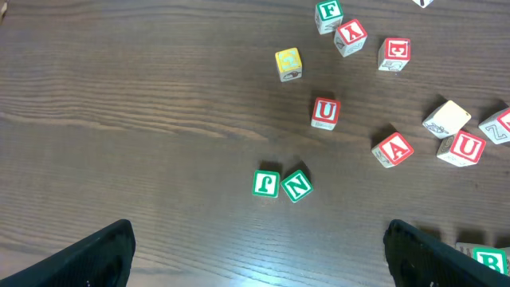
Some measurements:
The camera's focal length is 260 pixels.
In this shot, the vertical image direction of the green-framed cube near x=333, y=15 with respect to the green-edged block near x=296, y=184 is up.
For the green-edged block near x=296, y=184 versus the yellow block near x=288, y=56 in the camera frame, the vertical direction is down.
